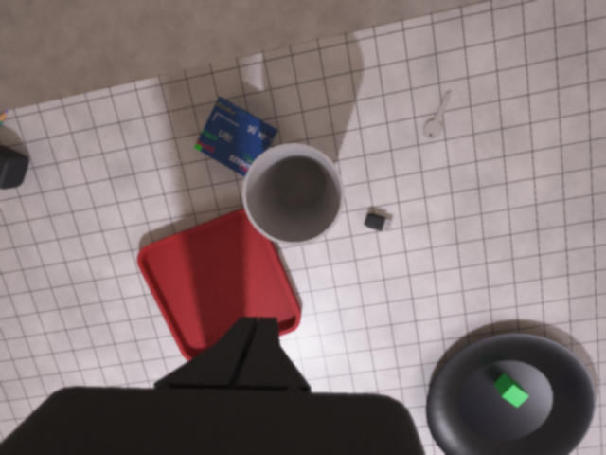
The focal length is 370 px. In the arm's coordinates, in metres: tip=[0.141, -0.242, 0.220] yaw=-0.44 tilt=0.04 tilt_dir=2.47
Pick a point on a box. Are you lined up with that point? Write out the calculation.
Box: pixel (234, 136)
Where the gripper would land: (303, 208)
Offset right in the image ≈ -0.075 m
Offset up in the image ≈ 0.081 m
Image right, in the arm's axes = (cos(yaw), sin(yaw)) = (cos(-0.44), sin(-0.44)) = (0.905, -0.426)
Image up, in the arm's axes = (-sin(yaw), cos(yaw)) = (0.426, 0.905)
Move = offset right × image right + offset up × image up = -0.075 × (0.905, -0.426) + 0.081 × (0.426, 0.905) = (-0.033, 0.105) m
Target = tip + move = (0.141, -0.242) + (-0.033, 0.105) = (0.108, -0.137) m
Distance to move = √((-0.033)² + 0.105²) = 0.110 m
Lined up (within 0.02 m)? 0.110 ≥ 0.02, so no
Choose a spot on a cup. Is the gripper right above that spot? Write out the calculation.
Cup: pixel (294, 194)
Where the gripper would land: (303, 208)
Offset right in the image ≈ -0.012 m
Offset up in the image ≈ 0.015 m
Image right, in the arm's axes = (cos(yaw), sin(yaw)) = (cos(-0.44), sin(-0.44)) = (0.905, -0.426)
Image up, in the arm's axes = (-sin(yaw), cos(yaw)) = (0.426, 0.905)
Move = offset right × image right + offset up × image up = -0.012 × (0.905, -0.426) + 0.015 × (0.426, 0.905) = (-0.004, 0.019) m
Target = tip + move = (0.141, -0.242) + (-0.004, 0.019) = (0.137, -0.223) m
Distance to move = √((-0.004)² + 0.019²) = 0.019 m
Lined up (within 0.02 m)? 0.019 < 0.02, so yes
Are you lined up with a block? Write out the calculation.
Block: pixel (510, 390)
Where the gripper would land: (303, 208)
Offset right in the image ≈ 0.253 m
Offset up in the image ≈ -0.214 m
Image right, in the arm's axes = (cos(yaw), sin(yaw)) = (cos(-0.44), sin(-0.44)) = (0.905, -0.426)
Image up, in the arm's axes = (-sin(yaw), cos(yaw)) = (0.426, 0.905)
Move = offset right × image right + offset up × image up = 0.253 × (0.905, -0.426) + (-0.214) × (0.426, 0.905) = (0.138, -0.301) m
Target = tip + move = (0.141, -0.242) + (0.138, -0.301) = (0.279, -0.543) m
Distance to move = √(0.138² + (-0.301)²) = 0.331 m
Lined up (within 0.02 m)? 0.331 ≥ 0.02, so no
